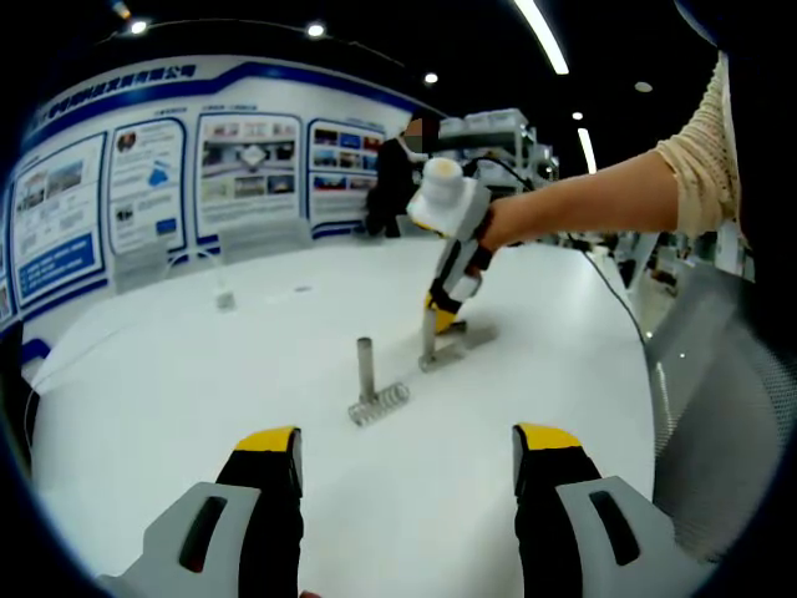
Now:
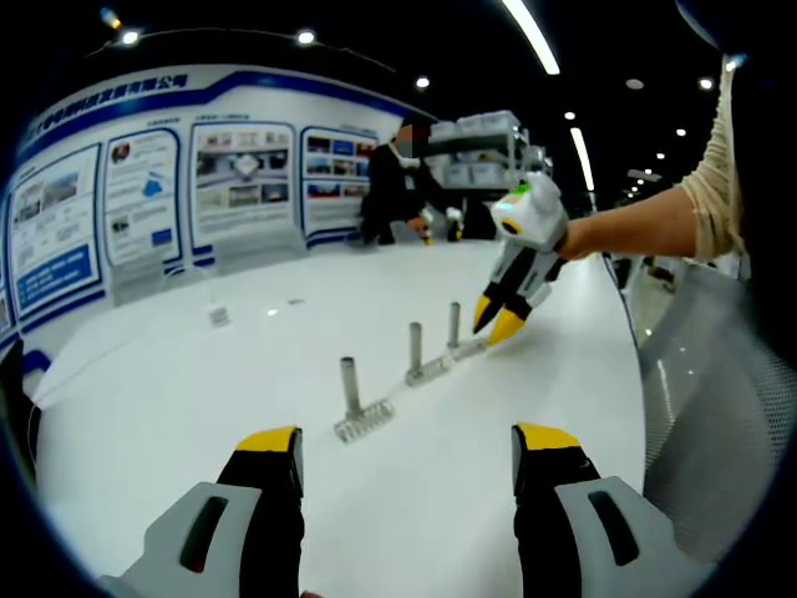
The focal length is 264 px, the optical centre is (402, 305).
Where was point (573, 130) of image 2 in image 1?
[580, 130]
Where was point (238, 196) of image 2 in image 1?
[244, 186]
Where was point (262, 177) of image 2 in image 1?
[268, 168]
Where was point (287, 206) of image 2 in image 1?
[292, 197]
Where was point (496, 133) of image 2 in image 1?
[503, 131]
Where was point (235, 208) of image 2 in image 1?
[241, 199]
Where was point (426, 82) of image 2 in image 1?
[435, 78]
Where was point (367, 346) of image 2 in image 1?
[378, 333]
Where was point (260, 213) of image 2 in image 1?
[266, 204]
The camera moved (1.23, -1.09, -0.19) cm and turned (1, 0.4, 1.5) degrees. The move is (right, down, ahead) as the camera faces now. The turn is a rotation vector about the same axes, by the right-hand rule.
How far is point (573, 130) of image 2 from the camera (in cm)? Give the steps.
In image 1: (580, 130)
Lens distortion: too large to triangulate
Depth by eye ≈ 283.3 cm
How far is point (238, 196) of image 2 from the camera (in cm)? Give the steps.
In image 1: (244, 186)
Lens distortion: too large to triangulate
Depth by eye ≈ 167.2 cm
